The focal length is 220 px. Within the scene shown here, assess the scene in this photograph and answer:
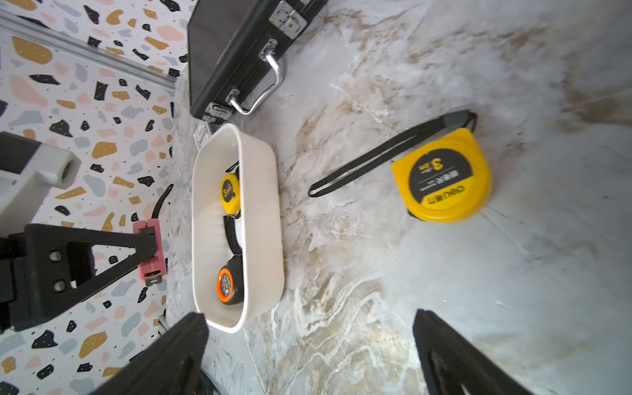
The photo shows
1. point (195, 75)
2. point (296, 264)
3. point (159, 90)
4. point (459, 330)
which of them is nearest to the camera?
point (459, 330)

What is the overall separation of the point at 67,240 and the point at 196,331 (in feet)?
0.54

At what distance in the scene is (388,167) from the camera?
0.667ft

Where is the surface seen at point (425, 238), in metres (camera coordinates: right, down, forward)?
(0.092, 0.032, 0.179)

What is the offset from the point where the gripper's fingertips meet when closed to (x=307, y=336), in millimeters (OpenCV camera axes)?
(-5, 103, 165)

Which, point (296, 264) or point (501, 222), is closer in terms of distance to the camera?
point (501, 222)

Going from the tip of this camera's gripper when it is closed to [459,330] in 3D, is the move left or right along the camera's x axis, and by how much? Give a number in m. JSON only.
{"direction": "right", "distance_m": 0.106}

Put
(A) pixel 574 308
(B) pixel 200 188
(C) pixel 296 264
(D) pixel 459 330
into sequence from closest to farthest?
(A) pixel 574 308
(D) pixel 459 330
(C) pixel 296 264
(B) pixel 200 188

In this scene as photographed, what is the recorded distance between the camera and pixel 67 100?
59.9cm

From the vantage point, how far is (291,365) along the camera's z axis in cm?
27.8

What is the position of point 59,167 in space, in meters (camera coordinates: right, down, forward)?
(-0.225, -0.024, 0.198)

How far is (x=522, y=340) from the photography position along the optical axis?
13.7 cm

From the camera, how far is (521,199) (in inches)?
5.54

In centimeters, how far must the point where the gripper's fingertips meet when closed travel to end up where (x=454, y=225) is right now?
13.0

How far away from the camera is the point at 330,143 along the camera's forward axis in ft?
0.83

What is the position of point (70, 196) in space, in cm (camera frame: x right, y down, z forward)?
(-64.3, 0.1, 59.3)

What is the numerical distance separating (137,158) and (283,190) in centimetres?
65.0

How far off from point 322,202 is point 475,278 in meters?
0.15

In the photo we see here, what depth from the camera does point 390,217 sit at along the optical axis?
200 mm

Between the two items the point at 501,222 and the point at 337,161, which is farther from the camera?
the point at 337,161

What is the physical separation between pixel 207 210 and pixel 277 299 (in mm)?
191

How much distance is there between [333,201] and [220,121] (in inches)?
12.12

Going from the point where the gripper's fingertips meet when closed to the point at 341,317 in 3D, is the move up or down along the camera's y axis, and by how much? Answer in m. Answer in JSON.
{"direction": "down", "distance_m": 0.066}

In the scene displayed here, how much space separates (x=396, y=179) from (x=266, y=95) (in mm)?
250

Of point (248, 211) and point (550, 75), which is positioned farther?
point (248, 211)

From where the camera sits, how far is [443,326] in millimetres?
82

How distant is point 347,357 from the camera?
0.728ft
